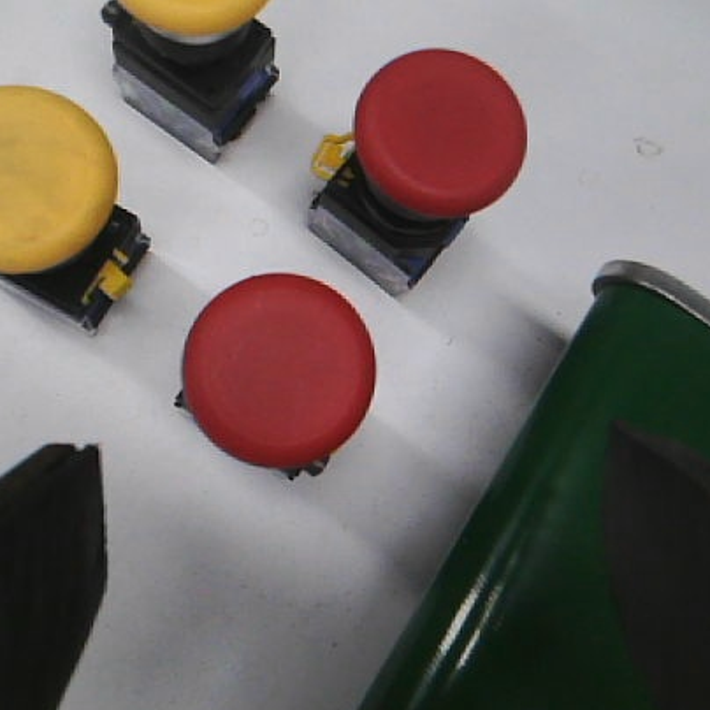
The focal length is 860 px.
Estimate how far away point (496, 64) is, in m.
0.276
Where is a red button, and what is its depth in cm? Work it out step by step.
Pixel: (440, 116)
Endpoints: (355, 133), (526, 133)
Apparent size = 526 − 355 = 171 px
Real size ≈ 3.8 cm
Distance from the camera = focal length × real size / apparent size = 860 × 3.8 / 171 = 19.1 cm
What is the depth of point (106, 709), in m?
0.217
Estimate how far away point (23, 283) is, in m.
0.201
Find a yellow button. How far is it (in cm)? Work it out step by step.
Pixel: (13, 181)
Endpoints: (14, 86), (14, 273)
Apparent size = 273 − 86 = 187 px
Real size ≈ 3.8 cm
Distance from the camera = focal length × real size / apparent size = 860 × 3.8 / 187 = 17.5 cm
